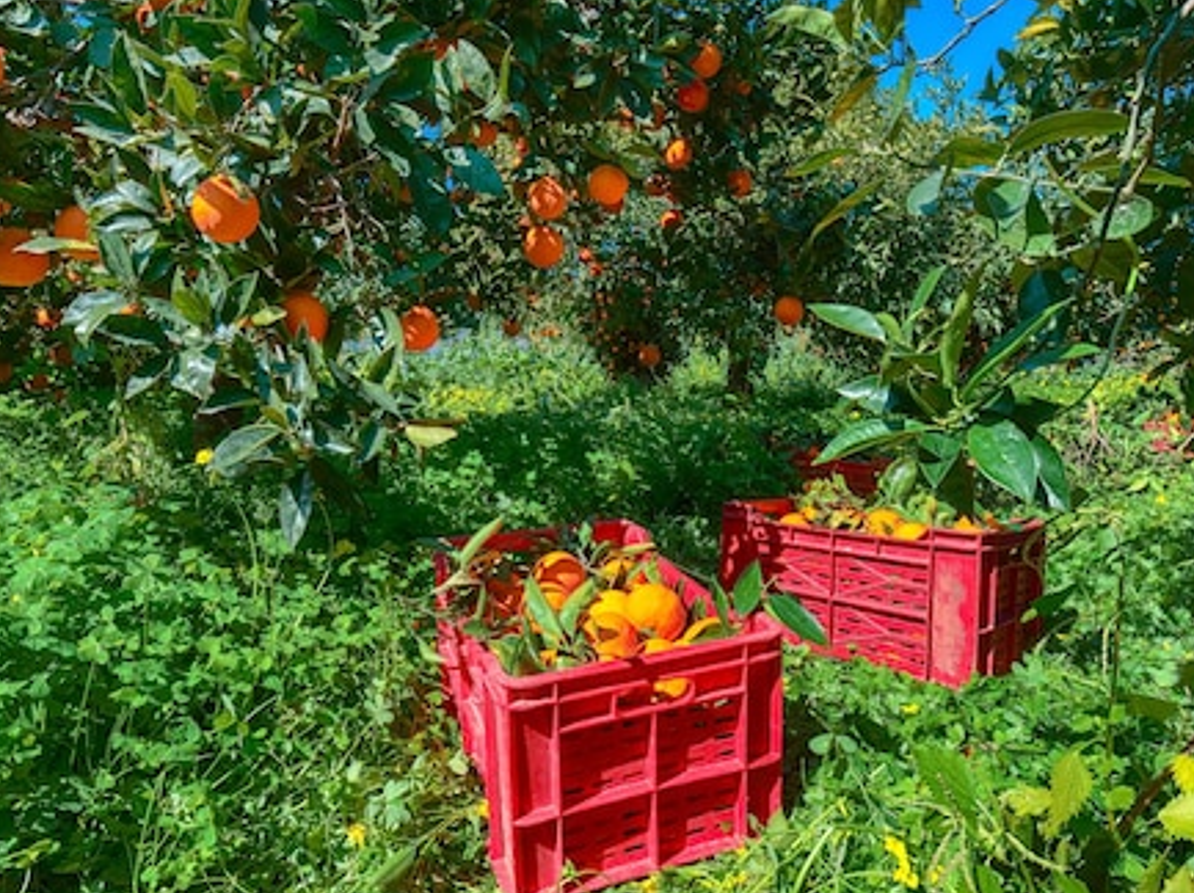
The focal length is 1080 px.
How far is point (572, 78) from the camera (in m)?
1.511
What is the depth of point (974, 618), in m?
1.747
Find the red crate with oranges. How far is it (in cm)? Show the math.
Pixel: (610, 720)
Opposite edges: (461, 541), (710, 855)
Apparent size = sqrt((710 - 461)^2 + (855 - 541)^2) = 401 px
Physical size ≈ 47.9 cm
Depth = focal length * physical size / apparent size = 1080 * 47.9 / 401 = 129.0 cm
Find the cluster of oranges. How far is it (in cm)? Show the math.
Pixel: (583, 604)
Opposite edges: (467, 593), (721, 618)
Apparent size = sqrt((721 - 467)^2 + (618 - 593)^2) = 255 px
Physical size ≈ 33.1 cm
Depth = focal length * physical size / apparent size = 1080 * 33.1 / 255 = 140.2 cm
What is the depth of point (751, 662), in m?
1.319
